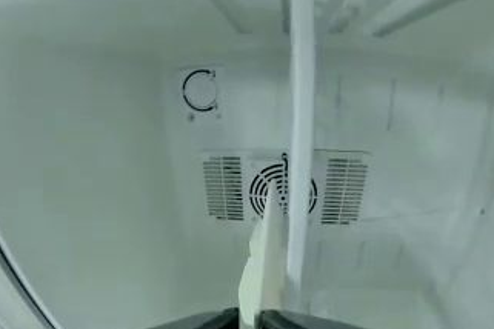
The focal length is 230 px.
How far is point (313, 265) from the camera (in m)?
0.341
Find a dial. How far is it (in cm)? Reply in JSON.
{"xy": [200, 88], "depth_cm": 26.2}
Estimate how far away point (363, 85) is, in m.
0.232
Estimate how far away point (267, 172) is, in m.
0.293
